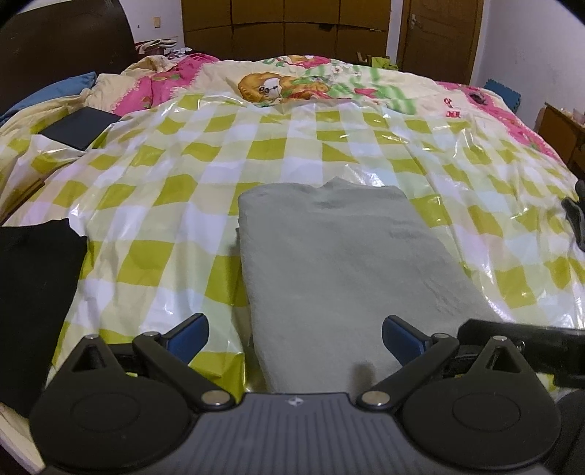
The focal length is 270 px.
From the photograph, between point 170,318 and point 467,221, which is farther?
point 467,221

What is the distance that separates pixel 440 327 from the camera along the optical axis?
17.0cm

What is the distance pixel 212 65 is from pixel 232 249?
0.912 meters

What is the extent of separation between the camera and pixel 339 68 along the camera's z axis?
0.840 meters

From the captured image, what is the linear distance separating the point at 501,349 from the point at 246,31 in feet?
7.735

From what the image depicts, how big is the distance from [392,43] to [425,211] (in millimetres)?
2588

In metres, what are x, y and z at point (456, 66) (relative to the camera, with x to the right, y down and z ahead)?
(1.640, -1.864, 1.894)

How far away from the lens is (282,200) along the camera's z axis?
0.247 metres

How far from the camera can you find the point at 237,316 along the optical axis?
8.59 inches

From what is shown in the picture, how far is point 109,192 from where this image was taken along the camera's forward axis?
1.082 ft

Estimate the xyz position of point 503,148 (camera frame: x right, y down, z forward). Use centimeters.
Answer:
(49.6, -24.5, 46.8)

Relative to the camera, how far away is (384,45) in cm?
160.2

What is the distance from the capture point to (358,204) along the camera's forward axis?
271mm

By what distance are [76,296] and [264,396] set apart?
0.968 ft

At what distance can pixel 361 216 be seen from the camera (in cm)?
25.6

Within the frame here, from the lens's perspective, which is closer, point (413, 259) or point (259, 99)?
point (413, 259)

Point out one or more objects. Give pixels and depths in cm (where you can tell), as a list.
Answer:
- glossy checked plastic sheet [175,219]: 28.6 cm
- cartoon-print quilt [292,82]: 65.3 cm
- black garment [33,292]
- grey pants [339,270]: 21.2 cm

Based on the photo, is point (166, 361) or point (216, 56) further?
point (216, 56)
